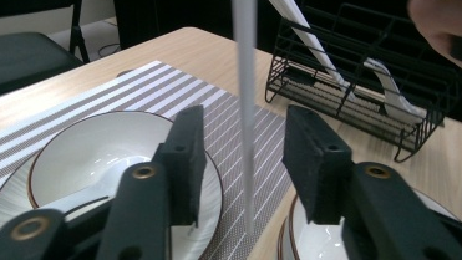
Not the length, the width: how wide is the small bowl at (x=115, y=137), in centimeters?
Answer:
Looks like 4.8 centimeters.
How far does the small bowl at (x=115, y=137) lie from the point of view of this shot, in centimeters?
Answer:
Around 24.4 centimeters.
